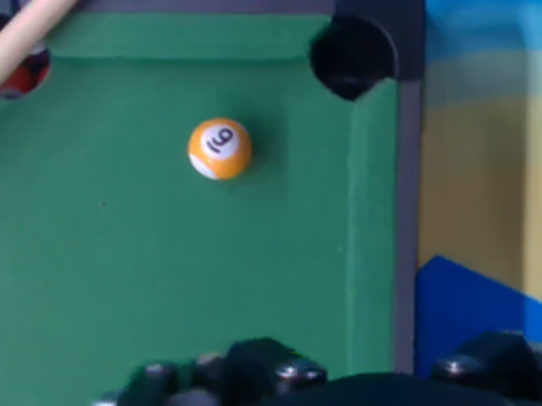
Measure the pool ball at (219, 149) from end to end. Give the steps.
True span ≈ 2.5 cm
Opposite edges: (189, 149), (251, 149)
Span in the image = 251 - 189 = 62 px
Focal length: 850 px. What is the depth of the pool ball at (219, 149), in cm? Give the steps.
Distance = focal length · true span / span in the image = 850 · 2.5 / 62 = 34.3 cm
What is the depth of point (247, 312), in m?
0.370
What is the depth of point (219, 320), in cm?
37.0
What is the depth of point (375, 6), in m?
0.349
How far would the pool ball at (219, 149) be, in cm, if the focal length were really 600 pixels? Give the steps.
Distance = focal length · true span / span in the image = 600 · 2.5 / 62 = 24.2 cm
